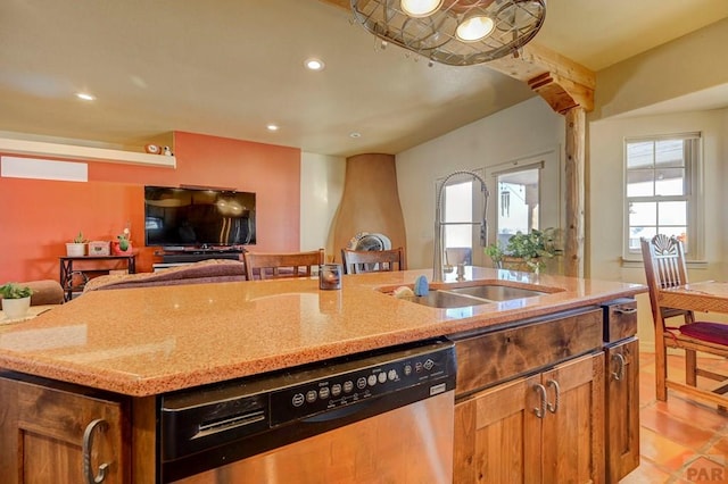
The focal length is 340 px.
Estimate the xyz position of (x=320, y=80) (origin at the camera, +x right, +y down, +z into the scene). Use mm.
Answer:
(-442, -1635, 3412)

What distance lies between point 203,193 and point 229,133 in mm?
994

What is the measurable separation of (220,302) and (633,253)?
371cm

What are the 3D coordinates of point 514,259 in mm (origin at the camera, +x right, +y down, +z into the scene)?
(1717, 201, 3854)

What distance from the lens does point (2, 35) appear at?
8.66 ft

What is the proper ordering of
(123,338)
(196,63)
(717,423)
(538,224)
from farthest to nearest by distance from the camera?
(538,224) → (196,63) → (717,423) → (123,338)

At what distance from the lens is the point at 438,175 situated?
5320 mm

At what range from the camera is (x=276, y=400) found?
2.06 feet

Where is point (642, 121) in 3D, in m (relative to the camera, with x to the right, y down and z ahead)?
(2.63, -1.14, 3.19)

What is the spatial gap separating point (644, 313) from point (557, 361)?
9.34 ft

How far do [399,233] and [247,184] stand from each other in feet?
8.99

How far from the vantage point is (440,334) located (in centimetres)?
87

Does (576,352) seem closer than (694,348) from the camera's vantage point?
Yes

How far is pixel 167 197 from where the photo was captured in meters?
4.70

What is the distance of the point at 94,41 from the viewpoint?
272 centimetres

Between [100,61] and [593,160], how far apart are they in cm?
465

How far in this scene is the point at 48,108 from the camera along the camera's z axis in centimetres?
400

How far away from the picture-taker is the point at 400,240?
6.14 metres

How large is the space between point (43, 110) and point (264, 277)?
4314 millimetres

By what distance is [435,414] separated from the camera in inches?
33.2

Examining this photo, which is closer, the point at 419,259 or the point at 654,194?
the point at 654,194

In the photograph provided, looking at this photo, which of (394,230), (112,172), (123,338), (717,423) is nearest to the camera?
(123,338)

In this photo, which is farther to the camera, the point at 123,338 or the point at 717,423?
the point at 717,423
